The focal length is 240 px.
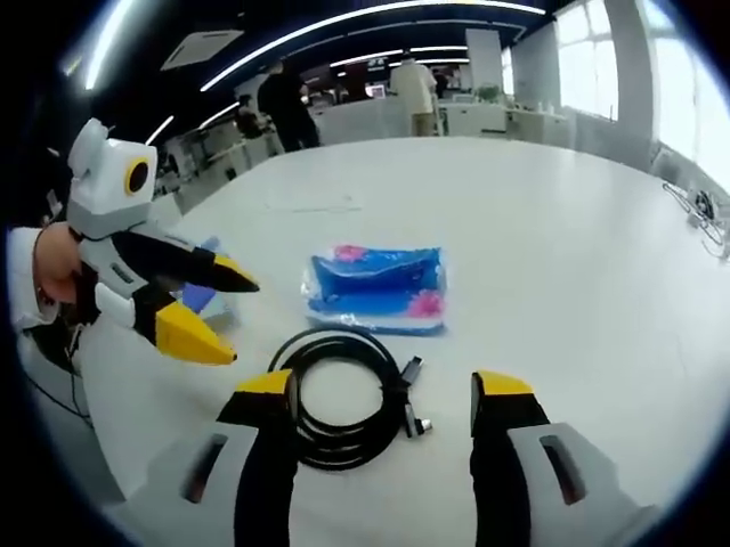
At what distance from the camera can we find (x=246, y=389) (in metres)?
0.079

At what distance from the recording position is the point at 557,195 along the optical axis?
0.340 m

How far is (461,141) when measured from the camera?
68.4cm

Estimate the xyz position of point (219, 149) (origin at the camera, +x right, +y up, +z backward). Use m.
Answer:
(-3.368, 2.497, -3.901)

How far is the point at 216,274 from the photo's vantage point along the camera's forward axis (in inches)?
6.62

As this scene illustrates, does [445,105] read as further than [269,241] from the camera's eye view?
Yes

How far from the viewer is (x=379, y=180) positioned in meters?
0.476

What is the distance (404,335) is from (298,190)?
0.453 meters

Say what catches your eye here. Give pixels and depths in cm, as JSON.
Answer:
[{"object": "coil", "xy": [342, 393], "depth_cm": 16.1}]

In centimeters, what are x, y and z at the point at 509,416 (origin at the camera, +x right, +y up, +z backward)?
(4.8, -5.4, -6.5)

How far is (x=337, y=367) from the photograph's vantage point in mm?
180

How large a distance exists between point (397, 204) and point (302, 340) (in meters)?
0.258

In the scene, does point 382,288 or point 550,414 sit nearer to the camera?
point 550,414

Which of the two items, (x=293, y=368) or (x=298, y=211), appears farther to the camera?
(x=298, y=211)

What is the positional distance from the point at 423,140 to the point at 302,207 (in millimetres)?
543

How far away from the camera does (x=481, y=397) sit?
7.9cm

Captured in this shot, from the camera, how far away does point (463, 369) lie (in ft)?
0.525

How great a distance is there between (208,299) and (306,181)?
40.8 centimetres
